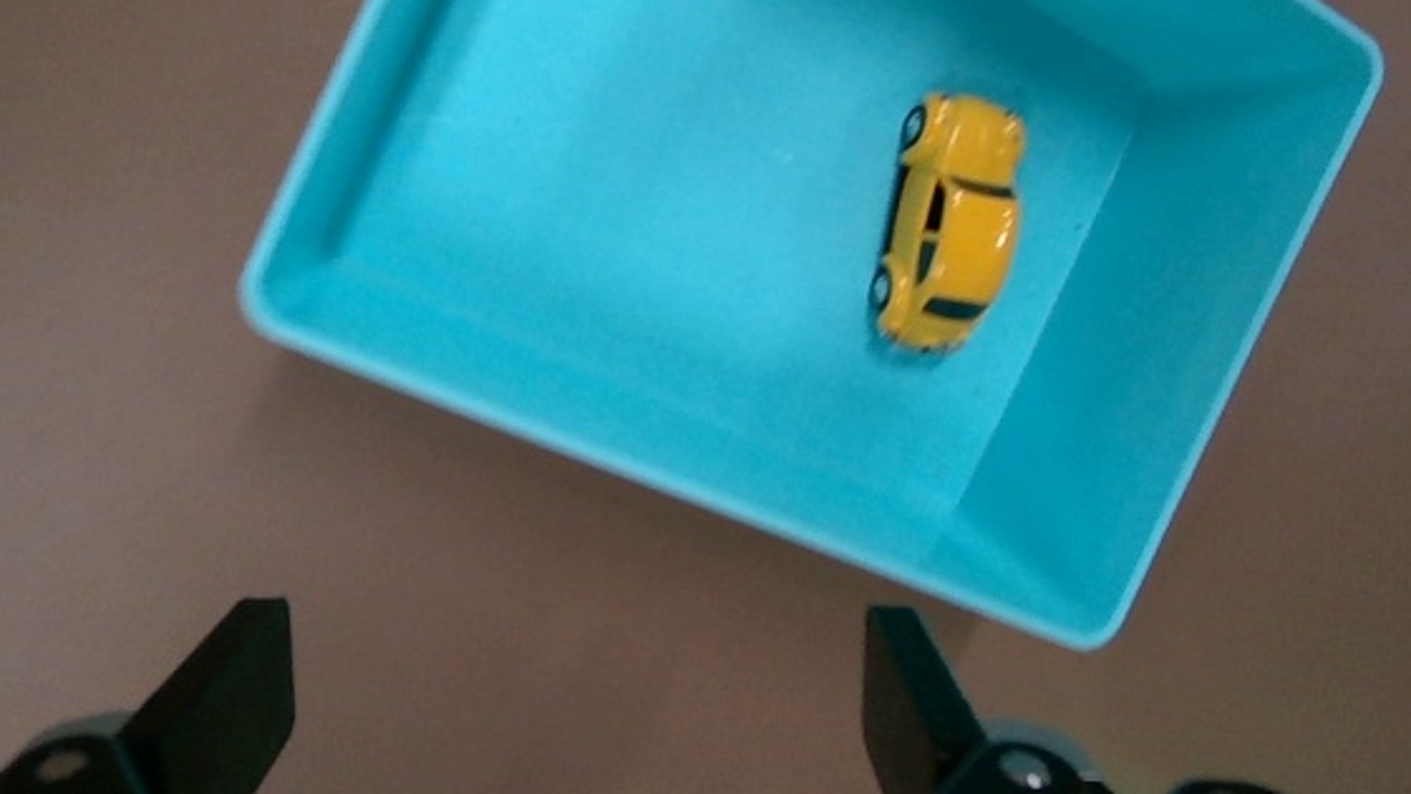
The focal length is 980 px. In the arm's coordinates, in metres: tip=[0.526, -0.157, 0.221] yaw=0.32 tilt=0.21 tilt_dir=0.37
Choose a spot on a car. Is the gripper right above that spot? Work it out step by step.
Car: pixel (951, 225)
Spot straight below the gripper: (518, 421)
Error right in the picture: about 0.176 m
Error up in the picture: about 0.052 m
Picture right, in the arm's axes = (cos(yaw), sin(yaw)) = (cos(0.32), sin(0.32)) = (0.949, 0.315)
Picture up, in the arm's axes = (-sin(yaw), cos(yaw)) = (-0.315, 0.949)
Move = error right * picture right + error up * picture up = 0.176 * (0.949, 0.315) + 0.052 * (-0.315, 0.949) = (0.151, 0.105) m
New position = tip + move = (0.526, -0.157) + (0.151, 0.105) = (0.677, -0.052) m
Length of the move = sqrt(0.151^2 + 0.105^2) = 0.184 m
Lined up (within 0.02 m)? 0.184 >= 0.02, so no
